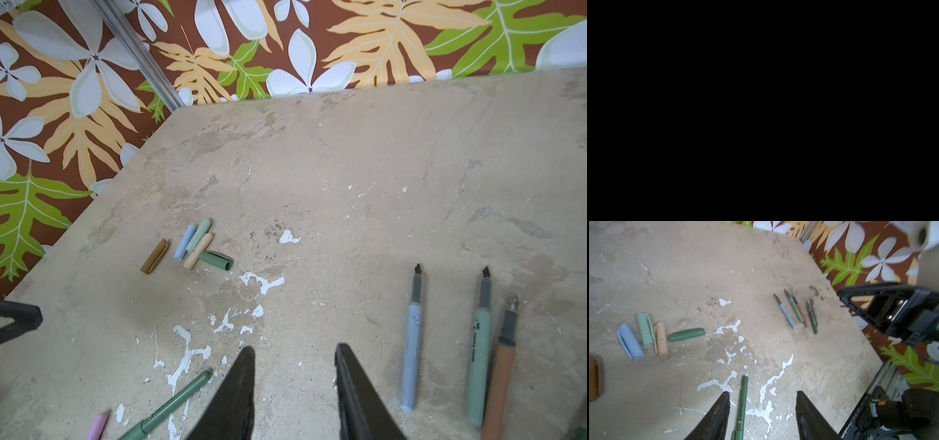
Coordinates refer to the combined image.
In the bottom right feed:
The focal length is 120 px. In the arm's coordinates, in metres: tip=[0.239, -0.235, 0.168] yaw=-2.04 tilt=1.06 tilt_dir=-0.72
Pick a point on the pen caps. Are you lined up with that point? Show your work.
Pen caps: at (661, 339)
Spot straight below the gripper: (725, 405)
Offset right in the image: about -0.122 m
Offset up in the image: about 0.090 m
Image right, in the arm's axes = (cos(yaw), sin(yaw)) = (cos(-2.04), sin(-2.04)) = (-0.452, -0.892)
Image up, in the arm's axes = (-sin(yaw), cos(yaw)) = (0.892, -0.452)
Move = offset right * image right + offset up * image up = -0.122 * (-0.452, -0.892) + 0.090 * (0.892, -0.452) = (0.135, 0.068) m
Target = tip + move = (0.239, -0.235) + (0.135, 0.068) = (0.374, -0.167) m
Length of the move = sqrt(0.135^2 + 0.068^2) = 0.151 m
Lined up (within 0.02 m)? 0.151 >= 0.02, so no
